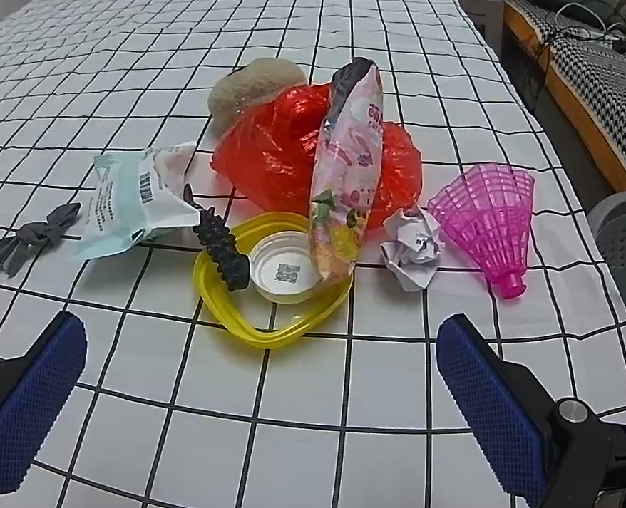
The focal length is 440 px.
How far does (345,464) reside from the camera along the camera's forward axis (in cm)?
17.4

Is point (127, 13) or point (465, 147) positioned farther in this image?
point (127, 13)

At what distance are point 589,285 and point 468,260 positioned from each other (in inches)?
3.13

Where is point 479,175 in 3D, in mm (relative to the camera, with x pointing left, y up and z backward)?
(-94, 41, -229)

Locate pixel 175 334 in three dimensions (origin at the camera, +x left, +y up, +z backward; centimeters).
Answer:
(6.9, -4.2, -21.3)

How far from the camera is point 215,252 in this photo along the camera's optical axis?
212mm

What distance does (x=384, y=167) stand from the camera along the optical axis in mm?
250

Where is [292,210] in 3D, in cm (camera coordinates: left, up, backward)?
(1.1, 2.4, -23.8)

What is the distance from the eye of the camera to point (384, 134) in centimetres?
25.6

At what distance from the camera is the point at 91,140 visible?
322 mm

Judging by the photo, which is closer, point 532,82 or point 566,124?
point 566,124

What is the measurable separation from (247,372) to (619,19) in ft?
6.585

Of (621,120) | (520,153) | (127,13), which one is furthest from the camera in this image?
(621,120)

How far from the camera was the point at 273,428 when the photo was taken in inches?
7.25

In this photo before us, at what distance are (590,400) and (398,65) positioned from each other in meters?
0.347

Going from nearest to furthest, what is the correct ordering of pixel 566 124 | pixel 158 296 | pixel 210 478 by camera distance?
pixel 210 478 → pixel 158 296 → pixel 566 124

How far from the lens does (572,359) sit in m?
0.199

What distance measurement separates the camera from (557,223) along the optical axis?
26.1 centimetres

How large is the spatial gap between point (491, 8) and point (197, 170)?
154.5 centimetres

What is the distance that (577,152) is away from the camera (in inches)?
44.42

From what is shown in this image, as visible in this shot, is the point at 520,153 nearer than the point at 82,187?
No

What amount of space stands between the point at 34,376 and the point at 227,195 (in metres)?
0.212

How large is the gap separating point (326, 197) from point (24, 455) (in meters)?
0.158
